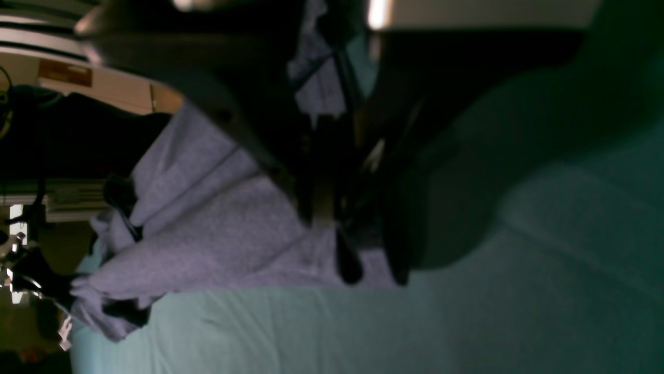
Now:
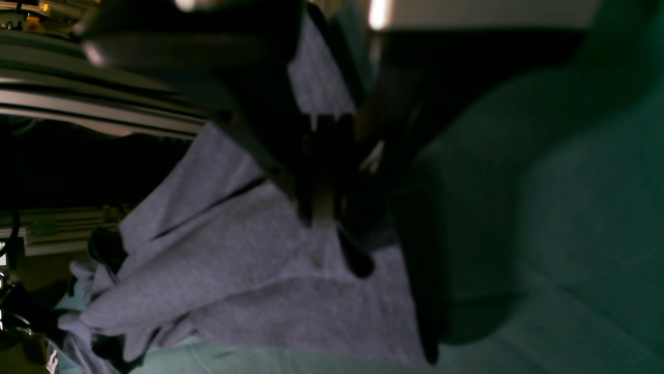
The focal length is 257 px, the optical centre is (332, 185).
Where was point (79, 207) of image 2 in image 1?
[101, 178]
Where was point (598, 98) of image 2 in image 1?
out of view
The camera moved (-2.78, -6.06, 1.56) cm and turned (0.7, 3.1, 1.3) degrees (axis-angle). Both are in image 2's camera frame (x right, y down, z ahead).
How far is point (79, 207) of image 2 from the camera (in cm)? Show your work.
Same point in image 1: (101, 178)
Lens distortion: too large to triangulate
Depth by eye: about 84.6 cm
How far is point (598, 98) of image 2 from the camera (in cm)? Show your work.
Same point in image 1: out of view, so can't triangulate
Depth by eye: about 10.1 cm
